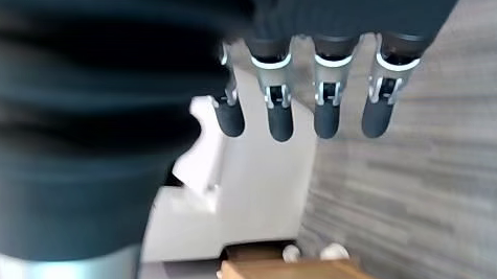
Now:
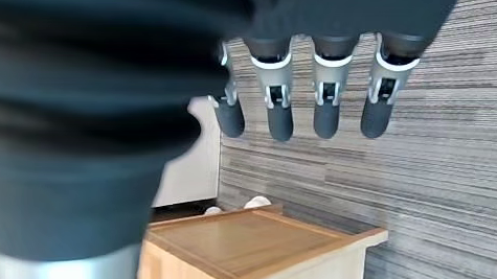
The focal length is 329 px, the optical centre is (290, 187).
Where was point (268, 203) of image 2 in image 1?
[346, 254]
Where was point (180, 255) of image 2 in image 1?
out of view
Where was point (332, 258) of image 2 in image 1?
out of view
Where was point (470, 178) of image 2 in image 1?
out of view
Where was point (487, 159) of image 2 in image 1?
out of view
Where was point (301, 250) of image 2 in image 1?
out of view
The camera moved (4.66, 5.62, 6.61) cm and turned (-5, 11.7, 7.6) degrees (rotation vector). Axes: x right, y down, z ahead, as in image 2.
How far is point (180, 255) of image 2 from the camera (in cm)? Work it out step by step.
Match in image 1: out of view, so can't triangulate
Depth ≈ 51.1 cm
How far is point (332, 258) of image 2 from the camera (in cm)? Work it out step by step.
Match in image 1: out of view, so can't triangulate
Depth ≈ 56.1 cm
